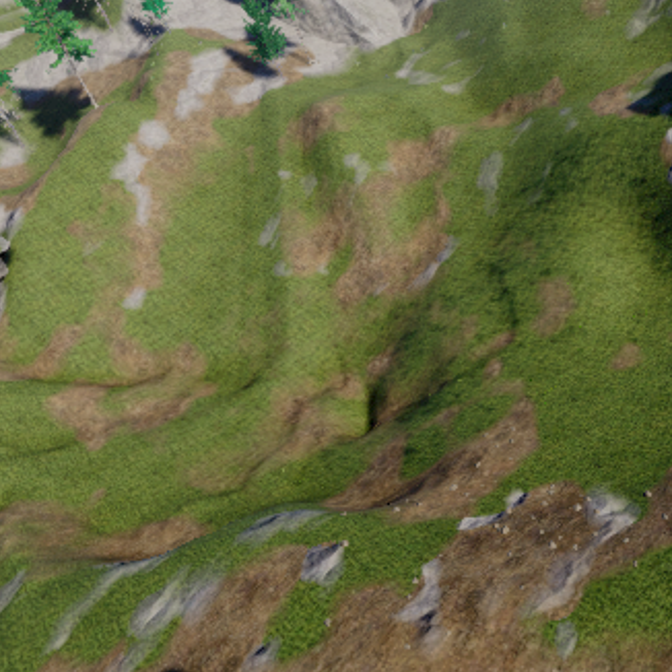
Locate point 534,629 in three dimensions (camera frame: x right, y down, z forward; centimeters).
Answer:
(586, 823, 2021)

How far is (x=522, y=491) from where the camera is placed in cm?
2692

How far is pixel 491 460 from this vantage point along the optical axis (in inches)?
1165

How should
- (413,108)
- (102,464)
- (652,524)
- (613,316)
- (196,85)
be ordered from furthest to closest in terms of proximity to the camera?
1. (196,85)
2. (413,108)
3. (102,464)
4. (613,316)
5. (652,524)

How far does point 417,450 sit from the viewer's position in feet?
112

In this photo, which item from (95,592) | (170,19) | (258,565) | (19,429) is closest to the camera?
(258,565)

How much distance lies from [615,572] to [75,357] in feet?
140

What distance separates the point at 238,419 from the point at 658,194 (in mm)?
29436

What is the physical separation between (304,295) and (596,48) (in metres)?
31.0

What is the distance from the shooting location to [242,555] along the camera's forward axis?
2874 centimetres

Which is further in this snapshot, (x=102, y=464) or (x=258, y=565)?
(x=102, y=464)

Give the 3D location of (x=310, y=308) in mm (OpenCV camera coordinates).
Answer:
(-1656, -2339, 49562)

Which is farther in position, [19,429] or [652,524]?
[19,429]

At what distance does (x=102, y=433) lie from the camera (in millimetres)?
45931

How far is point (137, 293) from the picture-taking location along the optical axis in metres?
55.2

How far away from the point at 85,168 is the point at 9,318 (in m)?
15.2

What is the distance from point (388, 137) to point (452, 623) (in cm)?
4258

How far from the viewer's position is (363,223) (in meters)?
51.3

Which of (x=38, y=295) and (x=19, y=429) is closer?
(x=19, y=429)

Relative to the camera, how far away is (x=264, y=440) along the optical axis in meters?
42.2

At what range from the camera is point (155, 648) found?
88.1 feet

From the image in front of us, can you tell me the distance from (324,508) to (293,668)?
952cm

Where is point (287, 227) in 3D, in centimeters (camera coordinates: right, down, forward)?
(-377, -907, 5423)
